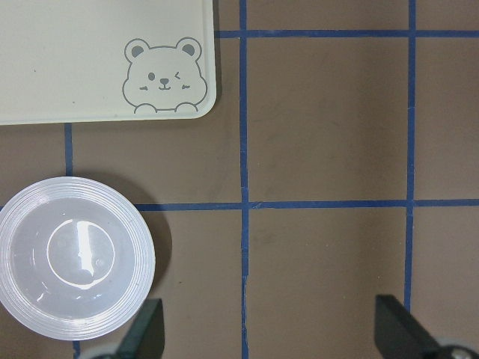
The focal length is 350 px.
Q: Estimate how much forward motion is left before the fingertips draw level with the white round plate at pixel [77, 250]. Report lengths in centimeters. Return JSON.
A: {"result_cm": 32.1}
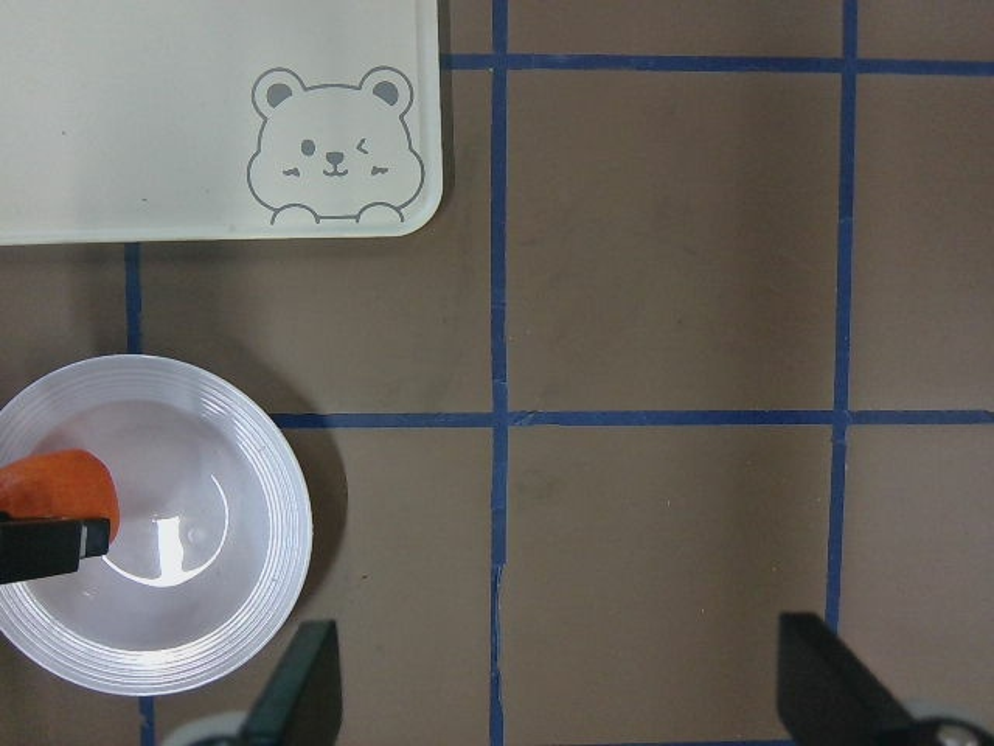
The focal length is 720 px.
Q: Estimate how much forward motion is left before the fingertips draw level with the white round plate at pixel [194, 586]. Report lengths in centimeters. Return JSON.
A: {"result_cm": 31.6}
